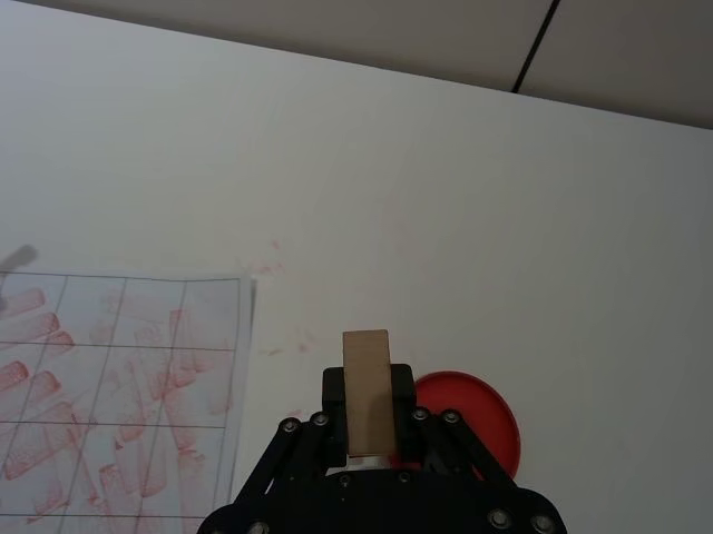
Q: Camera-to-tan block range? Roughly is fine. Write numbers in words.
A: Sixteen centimetres
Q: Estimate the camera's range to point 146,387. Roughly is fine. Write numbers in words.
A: Twenty-three centimetres
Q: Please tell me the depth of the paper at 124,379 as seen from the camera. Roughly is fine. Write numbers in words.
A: Twenty-three centimetres
